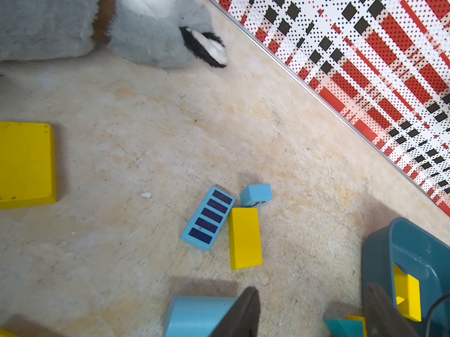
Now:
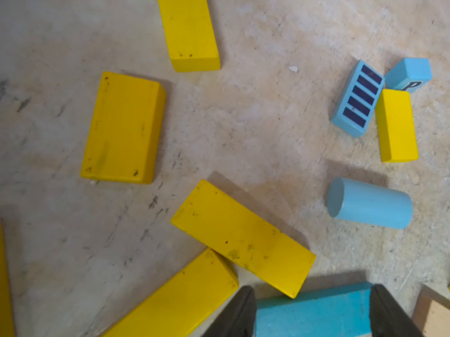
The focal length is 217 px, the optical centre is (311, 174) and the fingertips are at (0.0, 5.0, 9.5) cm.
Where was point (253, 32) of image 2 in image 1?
[106, 166]
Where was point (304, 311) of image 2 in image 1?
out of view
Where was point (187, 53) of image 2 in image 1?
[9, 196]
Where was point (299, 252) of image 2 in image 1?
out of view
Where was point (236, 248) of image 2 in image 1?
out of view
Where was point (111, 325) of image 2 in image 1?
out of view
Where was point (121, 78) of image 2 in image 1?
out of view
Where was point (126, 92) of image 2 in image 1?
out of view
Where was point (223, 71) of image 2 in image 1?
[60, 204]
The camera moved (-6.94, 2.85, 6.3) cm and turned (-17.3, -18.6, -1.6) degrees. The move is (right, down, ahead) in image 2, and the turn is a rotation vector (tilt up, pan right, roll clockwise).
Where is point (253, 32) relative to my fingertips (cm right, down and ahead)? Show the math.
Match in image 1: (106, 166)
Lens distortion: small, but non-square pixels can throw off triangulation
Depth by eye ≈ 17.4 cm
Right of the camera ≈ -4.6 cm
Down from the camera ≈ -10.7 cm
Offset = (right, down, depth) − fingertips = (-4.6, -10.7, 17.4) − (0.0, 5.0, 9.5) = (-4.6, -15.7, 7.9) cm
Is that point where the fingertips would close? no
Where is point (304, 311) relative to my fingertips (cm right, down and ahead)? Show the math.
Match in image 1: out of view, so can't triangulate
Depth by eye ≈ 14.3 cm
Right of the camera ≈ -0.5 cm
Down from the camera ≈ 8.5 cm
Offset = (right, down, depth) − fingertips = (-0.5, 8.5, 14.3) − (0.0, 5.0, 9.5) = (-0.5, 3.5, 4.8) cm
Is that point where the fingertips would close? no
